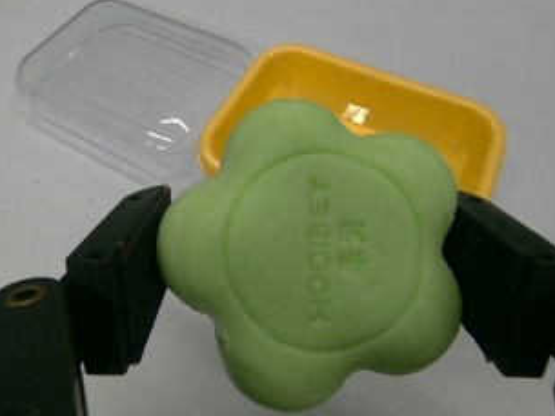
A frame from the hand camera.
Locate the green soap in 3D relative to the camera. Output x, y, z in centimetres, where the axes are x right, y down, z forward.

(0.7, 0.7, 7.2)

